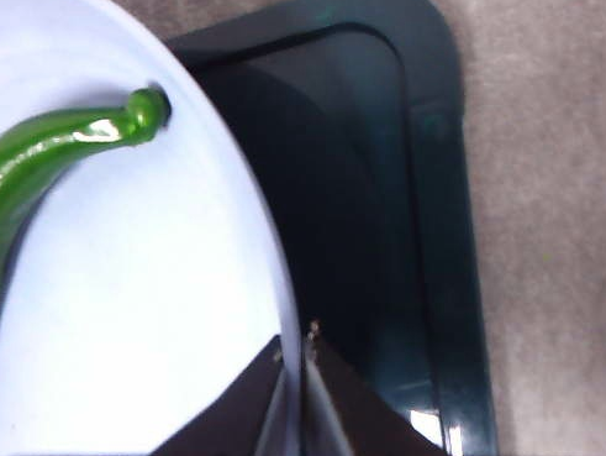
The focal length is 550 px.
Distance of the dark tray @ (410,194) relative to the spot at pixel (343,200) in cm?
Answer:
1.8 cm
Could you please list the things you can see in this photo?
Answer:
I can see a shiny green pepper, a white rounded dish, a dark tray, dark gripper fingers and a greyish-brown surface.
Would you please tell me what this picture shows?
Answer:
The picture shows a close view of a green pepper in a white rounded dish, with a dark tray beneath it and gripper fingers at the bottom edge.
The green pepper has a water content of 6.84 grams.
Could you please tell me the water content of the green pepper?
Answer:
The water content of the green pepper is 6.84 grams.
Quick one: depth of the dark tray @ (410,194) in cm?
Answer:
14.2 cm
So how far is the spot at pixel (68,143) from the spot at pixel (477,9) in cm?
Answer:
11.2 cm
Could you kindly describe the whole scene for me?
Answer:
A glossy green pepper lies in a white dish with a curved rim, only part of which is in view. The dish overlaps a dark tray with rounded corners that rests on a greyish-brown surface. Dark gripper fingers reach in from the bottom edge, next to the rim of the dish.
